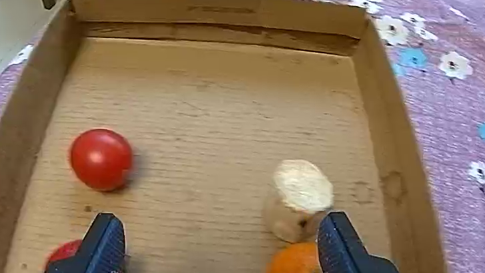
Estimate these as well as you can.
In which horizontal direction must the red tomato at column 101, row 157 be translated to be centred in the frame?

right

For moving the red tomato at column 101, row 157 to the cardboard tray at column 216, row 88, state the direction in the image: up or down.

up

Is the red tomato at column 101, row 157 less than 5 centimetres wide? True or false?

true

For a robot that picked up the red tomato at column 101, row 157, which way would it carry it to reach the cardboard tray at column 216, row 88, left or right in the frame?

right

